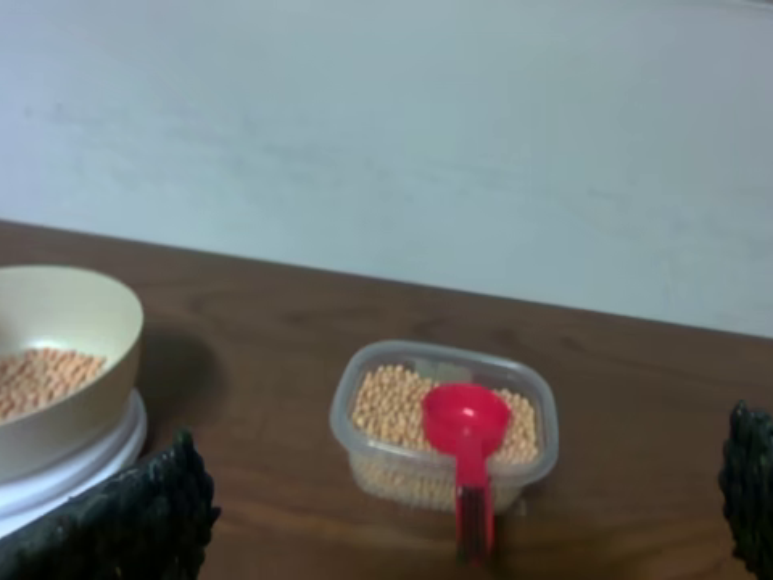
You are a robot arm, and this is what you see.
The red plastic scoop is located 11.9 inches from the end effector's fingertips.
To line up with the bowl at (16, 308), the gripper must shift left.
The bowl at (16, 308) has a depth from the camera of 15.0 inches.
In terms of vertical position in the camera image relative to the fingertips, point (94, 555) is further down.
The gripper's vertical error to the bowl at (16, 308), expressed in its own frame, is 4.0 inches down.
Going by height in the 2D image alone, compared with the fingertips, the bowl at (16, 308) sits higher.
